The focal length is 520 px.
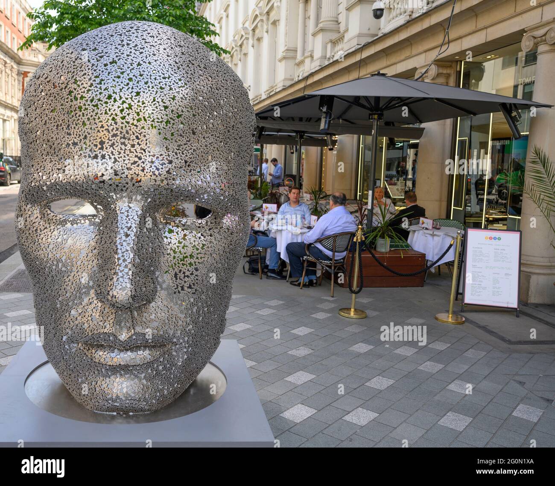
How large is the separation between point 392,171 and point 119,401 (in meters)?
13.4

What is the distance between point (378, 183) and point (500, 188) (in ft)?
20.4

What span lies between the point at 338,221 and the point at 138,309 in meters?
5.93

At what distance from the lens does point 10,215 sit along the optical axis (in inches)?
647

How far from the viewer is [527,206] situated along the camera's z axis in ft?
24.9

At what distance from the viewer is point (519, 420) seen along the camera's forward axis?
12.7 ft

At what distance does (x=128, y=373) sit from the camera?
7.15 ft

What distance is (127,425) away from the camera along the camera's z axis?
2.21 metres

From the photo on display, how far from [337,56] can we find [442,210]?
678cm

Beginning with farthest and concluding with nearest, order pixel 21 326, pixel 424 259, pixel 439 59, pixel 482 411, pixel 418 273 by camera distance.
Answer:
pixel 439 59
pixel 424 259
pixel 418 273
pixel 21 326
pixel 482 411

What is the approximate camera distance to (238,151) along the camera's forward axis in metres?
2.37

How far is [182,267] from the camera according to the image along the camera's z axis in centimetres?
218

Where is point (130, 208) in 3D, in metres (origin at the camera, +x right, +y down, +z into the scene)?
(-0.58, -0.14, 2.06)

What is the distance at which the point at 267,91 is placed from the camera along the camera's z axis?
26.2 metres

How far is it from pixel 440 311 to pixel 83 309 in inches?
225

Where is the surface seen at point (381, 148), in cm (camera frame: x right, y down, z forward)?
(304, -275, 1533)

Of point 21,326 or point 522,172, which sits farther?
point 522,172

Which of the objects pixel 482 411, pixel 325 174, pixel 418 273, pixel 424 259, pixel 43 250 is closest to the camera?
pixel 43 250

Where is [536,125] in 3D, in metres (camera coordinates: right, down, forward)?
(3.68, -1.67, 7.45)

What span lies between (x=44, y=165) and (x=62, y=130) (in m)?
0.16

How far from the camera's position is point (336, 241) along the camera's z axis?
304 inches

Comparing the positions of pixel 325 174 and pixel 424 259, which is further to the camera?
pixel 325 174

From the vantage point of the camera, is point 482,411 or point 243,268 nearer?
point 482,411
